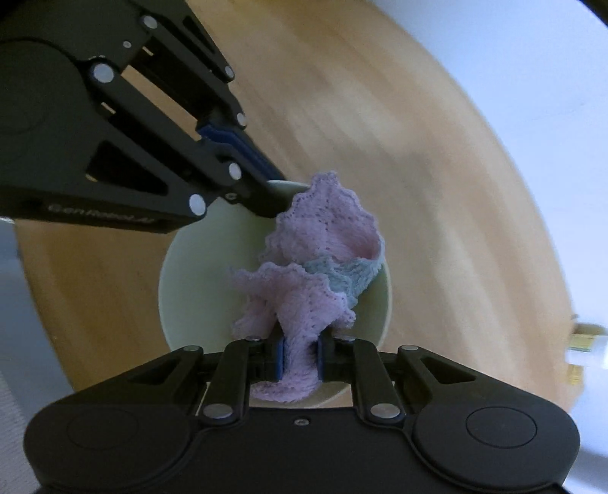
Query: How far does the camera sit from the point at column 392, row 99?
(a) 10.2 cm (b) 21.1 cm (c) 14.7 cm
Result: b
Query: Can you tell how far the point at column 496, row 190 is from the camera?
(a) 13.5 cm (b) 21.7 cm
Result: b
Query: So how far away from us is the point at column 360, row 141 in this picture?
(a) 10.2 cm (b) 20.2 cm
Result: b
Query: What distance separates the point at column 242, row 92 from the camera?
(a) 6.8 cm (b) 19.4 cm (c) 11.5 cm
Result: b
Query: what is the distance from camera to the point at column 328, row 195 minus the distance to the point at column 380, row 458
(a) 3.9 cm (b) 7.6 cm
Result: b
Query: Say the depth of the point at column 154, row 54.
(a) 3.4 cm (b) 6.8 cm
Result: b
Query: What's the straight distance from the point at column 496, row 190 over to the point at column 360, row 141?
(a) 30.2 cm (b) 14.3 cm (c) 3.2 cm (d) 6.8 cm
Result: b
